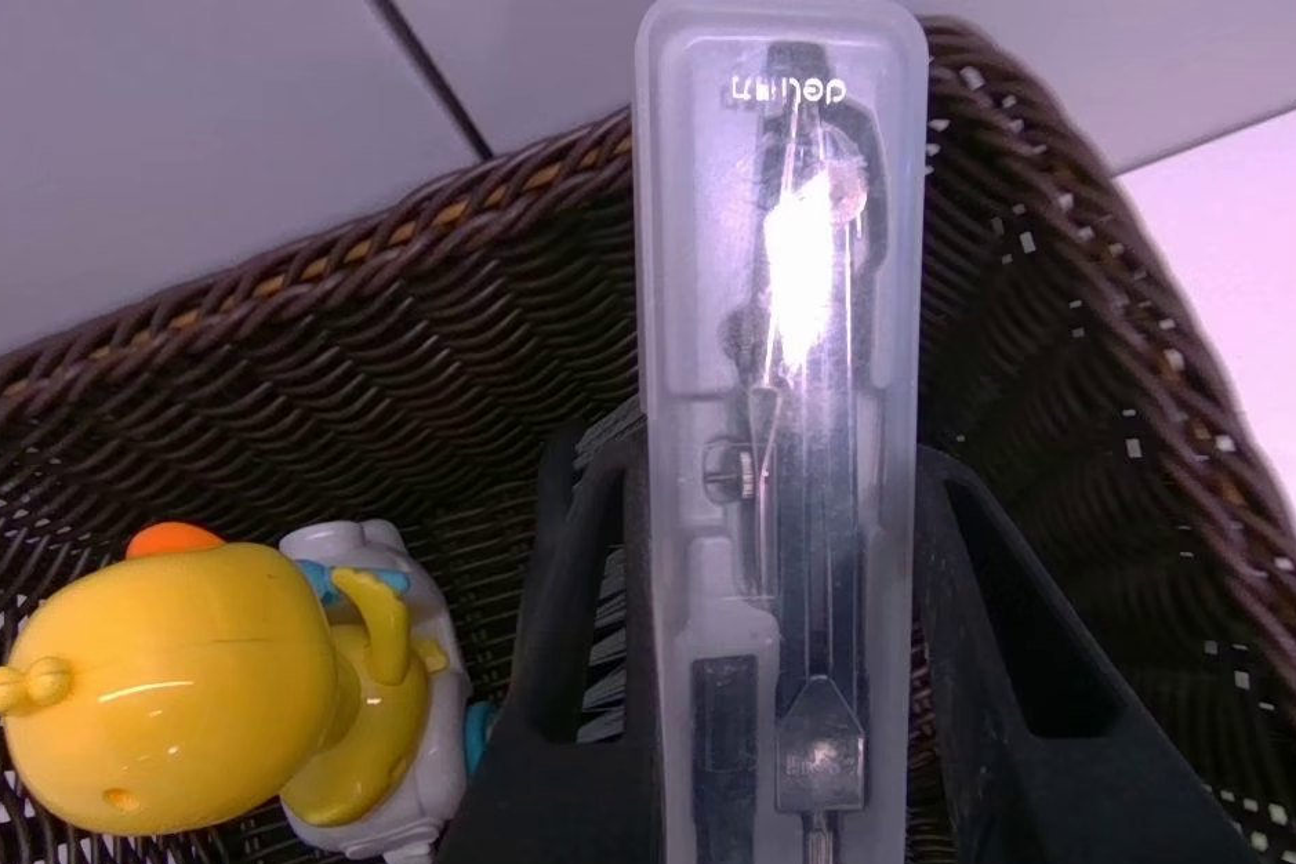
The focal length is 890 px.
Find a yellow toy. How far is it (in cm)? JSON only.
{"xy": [184, 694], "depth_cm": 14.8}
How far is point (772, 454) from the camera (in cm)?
13.8
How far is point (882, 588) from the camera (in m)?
0.143
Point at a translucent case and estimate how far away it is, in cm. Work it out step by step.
Pixel: (779, 84)
Endpoints: (650, 460), (912, 466)
Size in pixels = √((912 − 650)² + (466 − 460)²) = 262 px
Physical size ≈ 4.2 cm
Depth = focal length × physical size ÷ size in pixels = 890 × 4.2 ÷ 262 = 14.3 cm
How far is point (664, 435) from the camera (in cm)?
13.8
